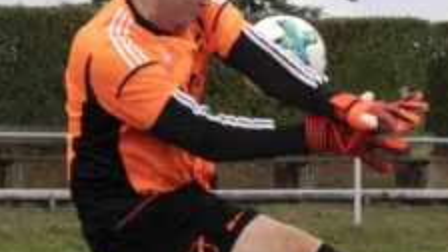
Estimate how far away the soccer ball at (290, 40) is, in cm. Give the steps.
Opposite edges: (255, 22), (325, 68)
Actual span ≈ 34.1 cm
Span in the image = √((325 − 255)² + (68 − 22)²) = 84 px
Focal length ≈ 2010 px
Depth = focal length × actual span / span in the image = 2010 × 34.1 / 84 = 816.0 cm
